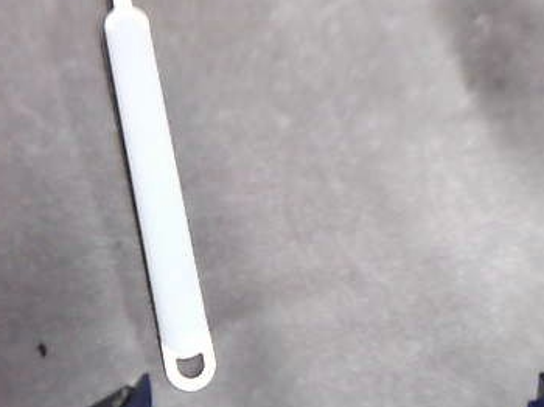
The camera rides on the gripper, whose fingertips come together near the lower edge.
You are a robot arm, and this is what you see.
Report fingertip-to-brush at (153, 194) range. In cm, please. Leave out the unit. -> 18.1
